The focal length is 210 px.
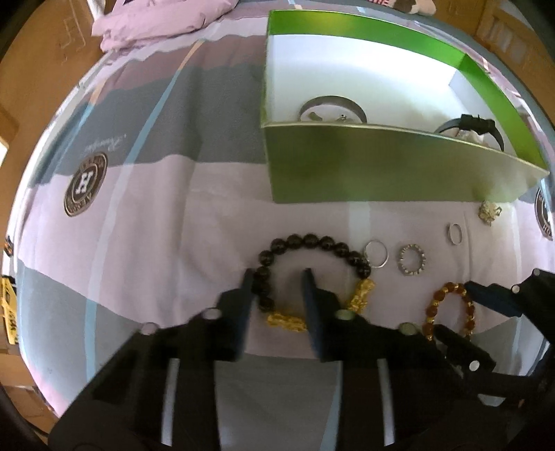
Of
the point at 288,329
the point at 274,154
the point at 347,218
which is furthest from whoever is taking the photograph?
the point at 347,218

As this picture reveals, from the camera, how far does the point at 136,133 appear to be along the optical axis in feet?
0.59

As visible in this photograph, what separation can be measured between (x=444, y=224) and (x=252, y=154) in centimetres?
16.1

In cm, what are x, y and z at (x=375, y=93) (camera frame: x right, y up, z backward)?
(10.4, 13.5, -18.0)

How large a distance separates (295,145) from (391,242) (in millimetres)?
93

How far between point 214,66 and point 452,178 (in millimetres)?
281

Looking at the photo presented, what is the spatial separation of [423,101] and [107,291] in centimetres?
36.9

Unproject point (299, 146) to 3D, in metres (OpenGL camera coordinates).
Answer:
(0.009, 0.031, -0.086)

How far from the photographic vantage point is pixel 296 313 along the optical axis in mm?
117

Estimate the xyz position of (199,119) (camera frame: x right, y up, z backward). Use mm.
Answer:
(-72, 95, -175)

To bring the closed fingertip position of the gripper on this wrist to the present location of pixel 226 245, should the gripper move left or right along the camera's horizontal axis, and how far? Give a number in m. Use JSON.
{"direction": "left", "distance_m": 0.032}

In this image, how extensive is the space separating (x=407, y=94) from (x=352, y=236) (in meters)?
0.19

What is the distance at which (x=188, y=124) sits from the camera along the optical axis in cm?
17.3

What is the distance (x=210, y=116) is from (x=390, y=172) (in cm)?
16.1

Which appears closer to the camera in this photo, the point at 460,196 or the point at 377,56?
the point at 460,196

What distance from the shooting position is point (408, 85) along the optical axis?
0.19 meters

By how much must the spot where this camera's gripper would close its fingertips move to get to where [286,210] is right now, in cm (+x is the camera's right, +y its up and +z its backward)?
(0.6, 4.2, -0.9)

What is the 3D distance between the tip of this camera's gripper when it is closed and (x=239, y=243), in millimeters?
32

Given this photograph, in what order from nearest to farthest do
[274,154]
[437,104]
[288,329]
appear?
[274,154], [288,329], [437,104]

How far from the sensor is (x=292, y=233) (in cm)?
13.4

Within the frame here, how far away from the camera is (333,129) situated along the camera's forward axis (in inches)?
2.95

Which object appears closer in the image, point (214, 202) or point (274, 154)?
point (274, 154)

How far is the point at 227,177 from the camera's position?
0.493ft

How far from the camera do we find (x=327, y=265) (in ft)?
0.41

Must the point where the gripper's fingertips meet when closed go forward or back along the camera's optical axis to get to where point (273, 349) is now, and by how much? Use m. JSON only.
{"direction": "back", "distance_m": 0.021}

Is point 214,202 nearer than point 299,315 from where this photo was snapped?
No

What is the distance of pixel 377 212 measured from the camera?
13.6cm
